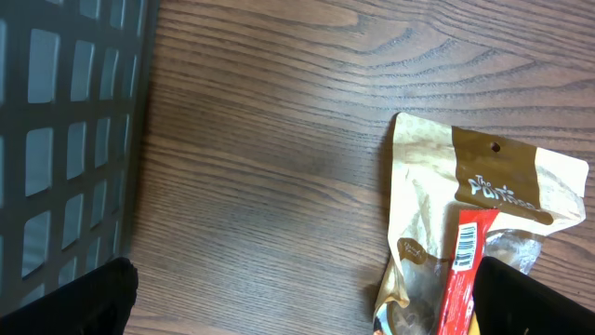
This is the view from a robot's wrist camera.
(1) If the gripper pushed the packet located at [463, 168] sideways away from itself, which way would the packet located at [463, 168] slide, left or right, from the camera's view? Format: JSON
Solution: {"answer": "right"}
(2) After a horizontal flip (left swapped with right), which half of the image would the packet located at [463, 168] be in, left or right? Format: JSON
Solution: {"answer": "left"}
(3) If the grey basket located at [77, 42] gets towed away from the middle of the image, which side goes last, left or right? Format: JSON
Solution: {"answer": "right"}
(4) Would the red barcoded wrapper located at [476, 220] be in the half of this photo touching the neighbouring image if the neighbour went on the right? Format: JSON
Solution: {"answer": "yes"}
(5) Starting from the centre of the picture, which direction leads away from the grey basket located at [77, 42], right or left? Format: JSON
Solution: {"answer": "right"}
